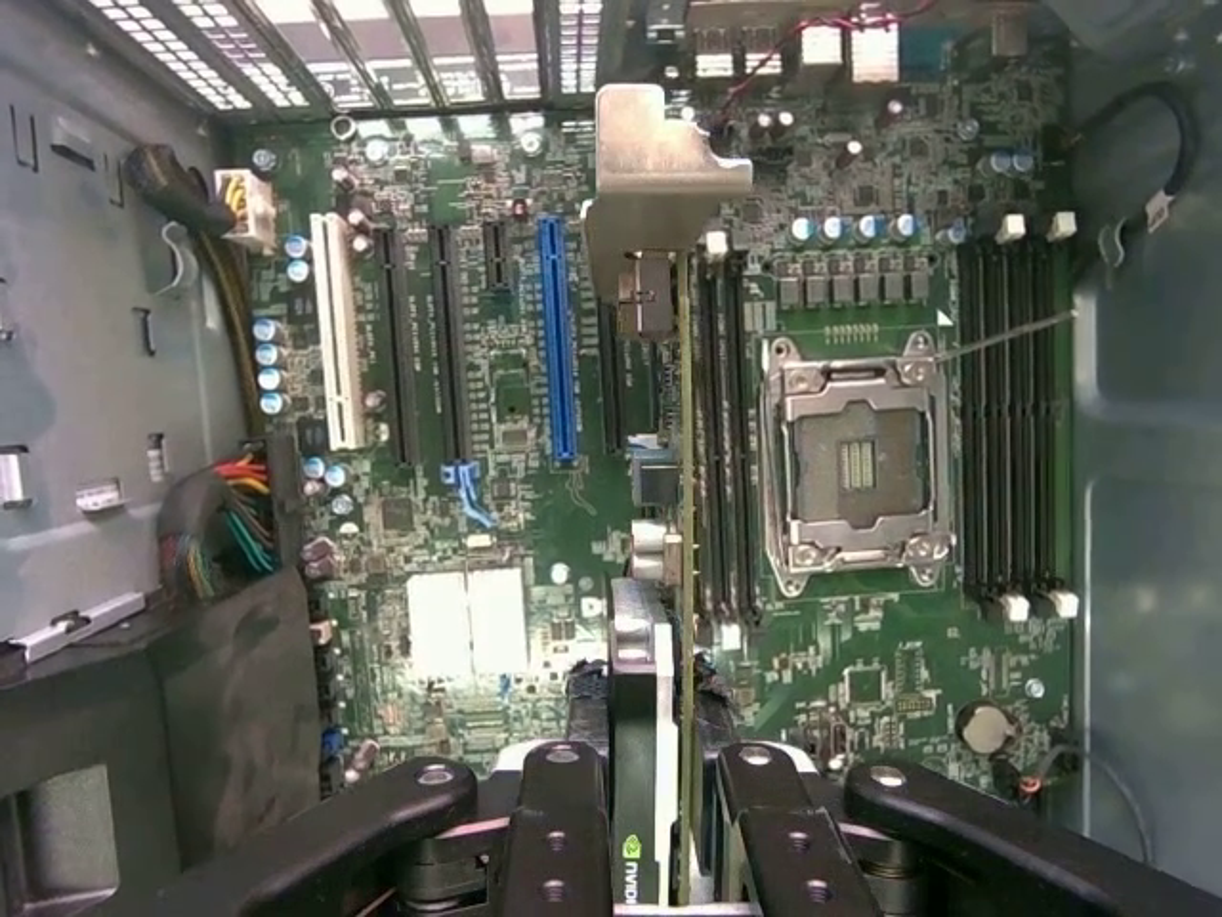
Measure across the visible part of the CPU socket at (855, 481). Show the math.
True size ≈ 8.3 cm
Opposite edges: (850, 360), (859, 568)
Size in the image = √((859 - 850)² + (568 - 360)²) = 208 px
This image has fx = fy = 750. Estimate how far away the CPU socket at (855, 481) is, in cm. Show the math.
Distance = focal length · true size / size in the image = 750 · 8.3 / 208 = 29.9 cm
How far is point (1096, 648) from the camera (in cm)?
30.1
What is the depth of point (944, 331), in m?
0.298
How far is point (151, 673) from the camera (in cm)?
17.8
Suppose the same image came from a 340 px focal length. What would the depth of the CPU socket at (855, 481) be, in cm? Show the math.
Distance = focal length · true size / size in the image = 340 · 8.3 / 208 = 13.6 cm
